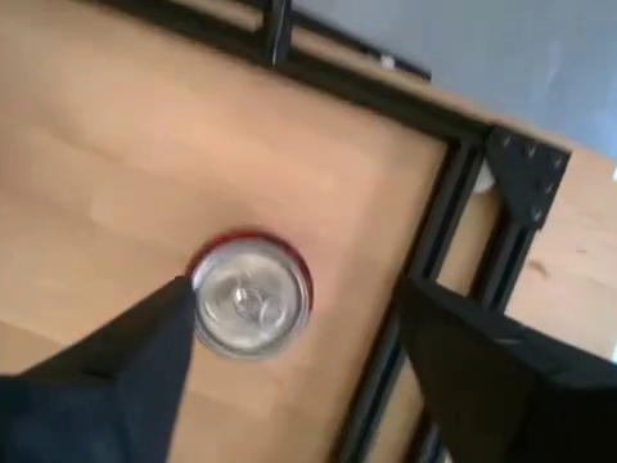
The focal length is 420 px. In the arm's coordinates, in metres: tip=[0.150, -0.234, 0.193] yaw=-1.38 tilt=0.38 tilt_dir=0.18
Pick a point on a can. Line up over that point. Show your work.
Can: pixel (250, 292)
Where the gripper would land: (277, 273)
Gap right in the picture ≈ -0.013 m
Gap up in the picture ≈ -0.009 m
Picture right, in the arm's axes = (cos(yaw), sin(yaw)) = (cos(-1.38), sin(-1.38)) = (0.190, -0.982)
Picture up, in the arm's axes = (-sin(yaw), cos(yaw)) = (0.982, 0.190)
Move = gap right * picture right + gap up * picture up = -0.013 * (0.190, -0.982) + (-0.009) * (0.982, 0.190) = (-0.011, 0.011) m
New position = tip + move = (0.150, -0.234) + (-0.011, 0.011) = (0.139, -0.223) m
Distance to move = sqrt((-0.011)^2 + 0.011^2) = 0.016 m
Lined up before the move (within 0.02 m)? 0.016 < 0.02, so yes
